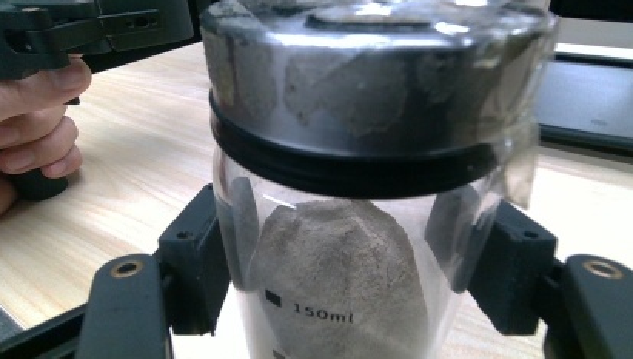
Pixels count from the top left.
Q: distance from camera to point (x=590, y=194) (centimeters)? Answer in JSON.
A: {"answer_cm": 18.2}
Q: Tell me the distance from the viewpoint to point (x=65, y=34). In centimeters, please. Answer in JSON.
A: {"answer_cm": 12.1}
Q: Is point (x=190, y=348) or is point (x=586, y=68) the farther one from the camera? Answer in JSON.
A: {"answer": "point (x=586, y=68)"}
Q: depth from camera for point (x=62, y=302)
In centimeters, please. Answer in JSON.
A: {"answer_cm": 12.8}
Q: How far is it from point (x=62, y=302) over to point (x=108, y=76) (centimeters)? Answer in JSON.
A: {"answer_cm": 28.7}
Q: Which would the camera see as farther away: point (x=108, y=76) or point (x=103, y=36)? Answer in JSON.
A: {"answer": "point (x=108, y=76)"}
